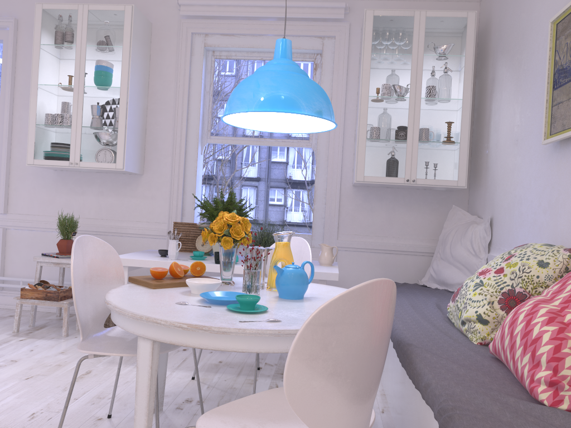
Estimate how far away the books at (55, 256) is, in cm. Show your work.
Edge pixels: (41, 254), (70, 256)
Real span ≈ 23.4 cm
Apparent span = √((70 - 41)² + (256 - 254)²) = 29 px
Focal length ≈ 490 px
Distance from the camera = focal length × real span / apparent span = 490 × 23.4 / 29 = 395.4 cm
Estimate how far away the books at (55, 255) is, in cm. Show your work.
Edge pixels: (41, 253), (70, 256)
Real span ≈ 23.1 cm
Apparent span = √((70 - 41)² + (256 - 253)²) = 29 px
Distance from the camera = focal length × real span / apparent span = 490 × 23.1 / 29 = 390.3 cm
